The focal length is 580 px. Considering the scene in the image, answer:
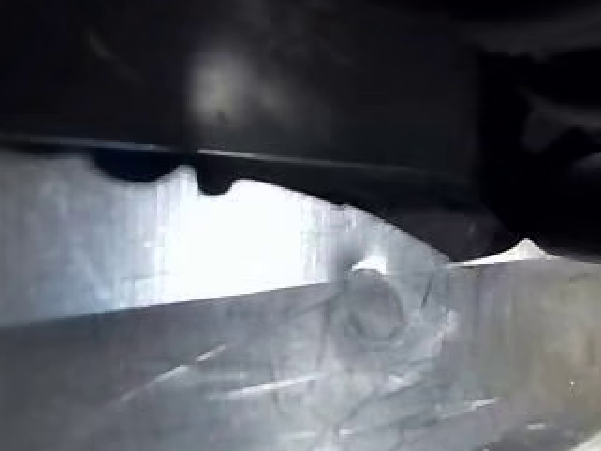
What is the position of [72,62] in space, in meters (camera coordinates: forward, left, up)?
(0.085, 0.030, 0.021)

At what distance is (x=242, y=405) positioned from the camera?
9.2 cm

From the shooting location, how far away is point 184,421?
0.285ft

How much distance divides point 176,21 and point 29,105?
24 mm

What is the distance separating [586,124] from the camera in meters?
0.079

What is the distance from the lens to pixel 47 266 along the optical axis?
0.082 meters

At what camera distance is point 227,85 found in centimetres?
9.7

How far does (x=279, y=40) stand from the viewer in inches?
3.88

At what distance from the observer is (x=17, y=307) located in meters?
0.079

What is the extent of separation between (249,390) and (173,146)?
40 mm

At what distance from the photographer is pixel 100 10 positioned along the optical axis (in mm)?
85

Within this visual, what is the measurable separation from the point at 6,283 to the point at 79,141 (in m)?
0.023

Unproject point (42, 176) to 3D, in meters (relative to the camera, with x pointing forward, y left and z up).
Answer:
(0.084, 0.035, 0.006)

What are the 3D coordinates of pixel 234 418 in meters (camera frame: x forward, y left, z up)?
(0.091, 0.010, -0.031)

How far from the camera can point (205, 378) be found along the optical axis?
3.56 inches

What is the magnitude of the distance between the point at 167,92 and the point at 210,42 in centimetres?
1.0

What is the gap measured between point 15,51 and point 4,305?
0.032m
